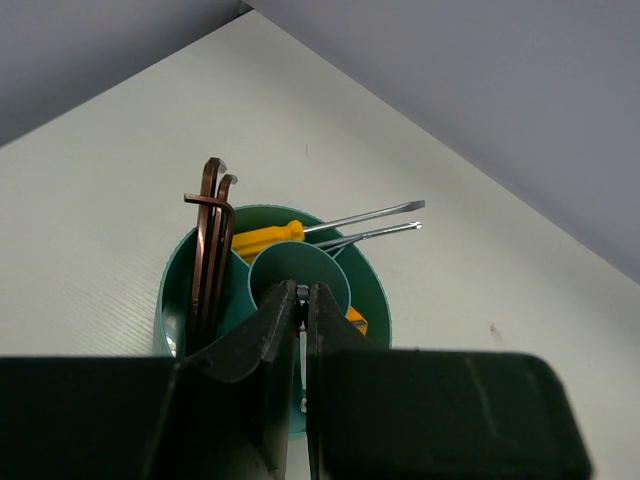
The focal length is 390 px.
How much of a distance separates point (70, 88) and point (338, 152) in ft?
0.952

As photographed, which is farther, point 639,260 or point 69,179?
point 639,260

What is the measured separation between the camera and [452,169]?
54.3cm

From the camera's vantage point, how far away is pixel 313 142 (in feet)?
1.508

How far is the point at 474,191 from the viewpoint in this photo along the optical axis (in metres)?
0.536

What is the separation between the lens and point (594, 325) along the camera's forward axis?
48.7cm

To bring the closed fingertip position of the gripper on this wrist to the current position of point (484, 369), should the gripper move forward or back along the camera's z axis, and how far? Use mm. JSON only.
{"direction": "back", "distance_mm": 116}

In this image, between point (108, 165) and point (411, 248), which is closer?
point (108, 165)

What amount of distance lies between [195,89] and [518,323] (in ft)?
1.462

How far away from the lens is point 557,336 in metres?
0.450

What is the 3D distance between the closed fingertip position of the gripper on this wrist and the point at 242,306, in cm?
6.8

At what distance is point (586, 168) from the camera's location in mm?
540

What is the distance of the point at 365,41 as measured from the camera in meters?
0.555

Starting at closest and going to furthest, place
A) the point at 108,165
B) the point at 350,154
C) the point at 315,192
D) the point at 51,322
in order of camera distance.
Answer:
the point at 51,322 → the point at 108,165 → the point at 315,192 → the point at 350,154

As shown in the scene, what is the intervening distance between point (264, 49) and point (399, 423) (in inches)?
22.30

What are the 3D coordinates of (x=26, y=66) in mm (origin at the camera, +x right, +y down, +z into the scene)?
(-256, -159, 342)

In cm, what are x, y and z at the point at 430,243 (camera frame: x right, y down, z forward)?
(13.1, -0.3, 44.8)

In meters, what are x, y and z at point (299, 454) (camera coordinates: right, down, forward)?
(-0.012, 0.150, 0.279)

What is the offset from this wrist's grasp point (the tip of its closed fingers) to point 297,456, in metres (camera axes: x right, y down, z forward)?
(-0.008, 0.134, 0.129)

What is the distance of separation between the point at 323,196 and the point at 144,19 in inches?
11.32

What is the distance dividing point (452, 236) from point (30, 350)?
1.377 ft

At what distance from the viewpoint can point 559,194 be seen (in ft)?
1.905

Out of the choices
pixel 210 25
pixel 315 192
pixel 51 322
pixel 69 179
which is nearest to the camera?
pixel 51 322

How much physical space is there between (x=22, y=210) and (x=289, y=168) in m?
0.241

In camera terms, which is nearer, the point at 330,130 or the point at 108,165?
the point at 108,165

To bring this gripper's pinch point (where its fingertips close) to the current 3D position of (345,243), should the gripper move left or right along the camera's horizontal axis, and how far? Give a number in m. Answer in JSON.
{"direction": "right", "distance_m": 0.025}

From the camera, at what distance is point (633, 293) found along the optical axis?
562 millimetres
